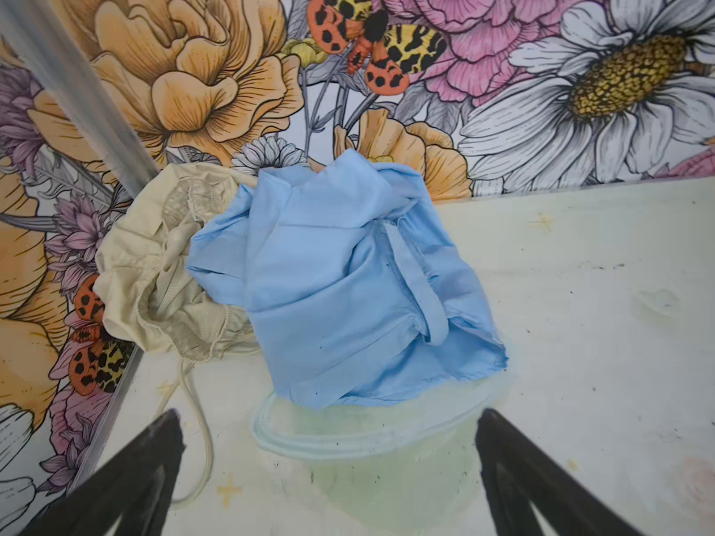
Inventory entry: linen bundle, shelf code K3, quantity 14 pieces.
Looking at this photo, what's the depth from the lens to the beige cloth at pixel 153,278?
About 34.7 cm.
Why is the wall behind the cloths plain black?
It isn't; it has a colorful floral pattern.
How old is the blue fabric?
I can't tell its age from a photo.
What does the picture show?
A crumpled light blue cloth and a beige one with a cord lie on a pale surface in front of flower-patterned panels, with two dark gripper fingers at the bottom edge.
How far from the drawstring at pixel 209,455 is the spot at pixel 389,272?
About 24.5 cm.
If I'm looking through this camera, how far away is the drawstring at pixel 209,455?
About 29.1 cm.
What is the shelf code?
The shelf code is K3.
